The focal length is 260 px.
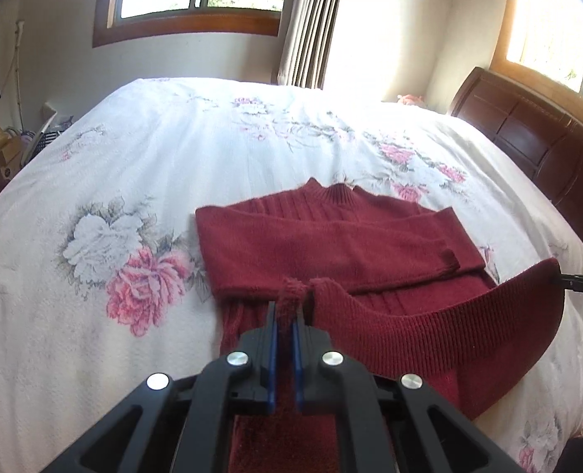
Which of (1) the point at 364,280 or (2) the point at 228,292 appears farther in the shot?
(1) the point at 364,280

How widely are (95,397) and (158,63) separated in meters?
1.943

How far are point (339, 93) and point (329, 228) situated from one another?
1191mm

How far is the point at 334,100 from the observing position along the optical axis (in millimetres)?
1128

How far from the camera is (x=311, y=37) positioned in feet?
4.239

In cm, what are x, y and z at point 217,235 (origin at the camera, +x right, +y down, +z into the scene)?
(-9.7, -0.2, 32.7)

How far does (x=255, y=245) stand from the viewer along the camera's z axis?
337mm

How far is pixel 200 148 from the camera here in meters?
0.566

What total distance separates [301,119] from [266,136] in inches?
8.85

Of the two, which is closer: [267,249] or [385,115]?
[267,249]

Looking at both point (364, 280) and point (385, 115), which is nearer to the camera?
point (364, 280)

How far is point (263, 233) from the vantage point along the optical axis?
0.357m

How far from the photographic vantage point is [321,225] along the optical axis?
1.279 feet

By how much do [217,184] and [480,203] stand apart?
0.714 m

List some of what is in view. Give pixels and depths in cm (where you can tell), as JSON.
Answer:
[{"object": "dark wooden headboard", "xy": [532, 133]}, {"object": "dark red knit sweater", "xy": [303, 246], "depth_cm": 34.6}]

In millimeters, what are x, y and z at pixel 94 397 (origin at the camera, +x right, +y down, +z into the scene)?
(-190, 152, 152)

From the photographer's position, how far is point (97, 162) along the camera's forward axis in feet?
1.499

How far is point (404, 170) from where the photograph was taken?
0.665 m
